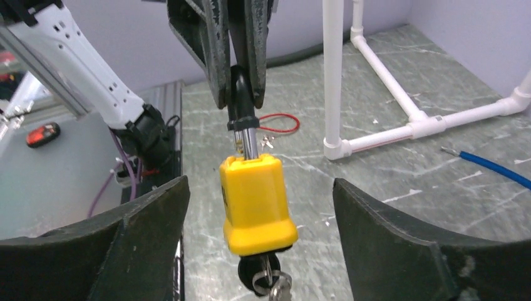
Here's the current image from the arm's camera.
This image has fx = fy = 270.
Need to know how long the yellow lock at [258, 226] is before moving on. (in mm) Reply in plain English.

Judging from the image, the yellow lock at [258, 226] is about 35 millimeters long.

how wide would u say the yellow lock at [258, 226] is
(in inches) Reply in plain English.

The estimated width of the yellow lock at [258, 226] is 0.9 inches.

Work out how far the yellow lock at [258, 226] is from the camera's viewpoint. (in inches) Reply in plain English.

The yellow lock at [258, 226] has a depth from the camera of 4.1 inches.

